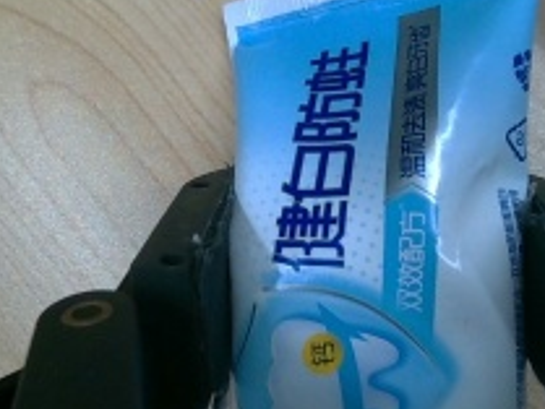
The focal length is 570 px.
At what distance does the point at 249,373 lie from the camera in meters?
0.080

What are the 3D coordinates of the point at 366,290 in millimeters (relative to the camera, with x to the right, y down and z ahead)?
(14, 12, 80)

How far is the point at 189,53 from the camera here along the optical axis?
116 mm

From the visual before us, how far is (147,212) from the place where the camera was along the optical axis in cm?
11.3

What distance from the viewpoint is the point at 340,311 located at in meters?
0.081

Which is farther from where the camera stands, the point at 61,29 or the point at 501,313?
the point at 61,29

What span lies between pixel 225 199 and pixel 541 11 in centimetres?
7.6

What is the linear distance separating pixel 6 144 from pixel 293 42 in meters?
0.061

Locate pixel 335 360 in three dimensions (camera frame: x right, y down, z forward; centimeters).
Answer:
(0.9, 2.2, 8.0)

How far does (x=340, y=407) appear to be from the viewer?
0.079 m

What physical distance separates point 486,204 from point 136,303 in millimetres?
51

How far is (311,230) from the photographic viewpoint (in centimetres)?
8.3

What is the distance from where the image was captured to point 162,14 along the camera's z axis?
0.387ft

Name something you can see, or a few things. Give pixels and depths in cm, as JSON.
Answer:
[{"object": "toothpaste tube", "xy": [387, 235], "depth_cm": 8.0}]

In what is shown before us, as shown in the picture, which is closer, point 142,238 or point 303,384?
point 303,384

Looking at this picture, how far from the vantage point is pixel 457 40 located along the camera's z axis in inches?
3.37

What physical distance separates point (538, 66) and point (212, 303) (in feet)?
0.266
